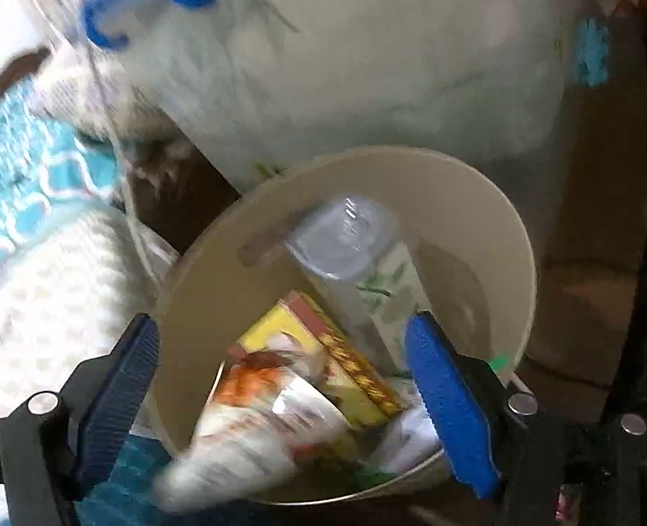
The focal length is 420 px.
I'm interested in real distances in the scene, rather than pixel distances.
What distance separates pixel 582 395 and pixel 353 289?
0.766ft

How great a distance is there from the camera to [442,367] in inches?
3.84

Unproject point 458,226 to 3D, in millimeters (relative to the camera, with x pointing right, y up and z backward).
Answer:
(75, 19, -221)

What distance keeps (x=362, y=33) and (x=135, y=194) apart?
0.392m

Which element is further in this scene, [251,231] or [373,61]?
[251,231]

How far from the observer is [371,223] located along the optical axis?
0.230 m

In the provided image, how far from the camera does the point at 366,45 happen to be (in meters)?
0.209

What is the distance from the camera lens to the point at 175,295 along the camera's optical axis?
258mm

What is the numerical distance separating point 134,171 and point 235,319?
39.5 cm

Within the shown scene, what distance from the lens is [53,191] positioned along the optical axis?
1.878 ft

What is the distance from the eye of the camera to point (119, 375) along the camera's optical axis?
8.5 centimetres

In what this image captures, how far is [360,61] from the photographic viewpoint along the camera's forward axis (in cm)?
22.0

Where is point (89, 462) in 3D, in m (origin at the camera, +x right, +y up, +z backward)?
(-0.044, -0.040, -0.065)

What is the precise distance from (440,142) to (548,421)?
0.210m

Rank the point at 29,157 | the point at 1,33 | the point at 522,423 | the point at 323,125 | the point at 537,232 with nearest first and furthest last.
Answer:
the point at 522,423 < the point at 323,125 < the point at 537,232 < the point at 29,157 < the point at 1,33

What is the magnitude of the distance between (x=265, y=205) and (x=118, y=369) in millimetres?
215

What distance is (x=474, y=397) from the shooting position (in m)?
0.083

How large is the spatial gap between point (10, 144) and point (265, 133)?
1.741 m

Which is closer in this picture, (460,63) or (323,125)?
(460,63)

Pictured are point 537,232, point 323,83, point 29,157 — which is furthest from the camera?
point 29,157

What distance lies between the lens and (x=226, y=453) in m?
0.159

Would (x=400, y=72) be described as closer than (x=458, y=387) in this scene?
No

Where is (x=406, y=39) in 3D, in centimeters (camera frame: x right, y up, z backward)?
(4.7, 11.7, -19.7)
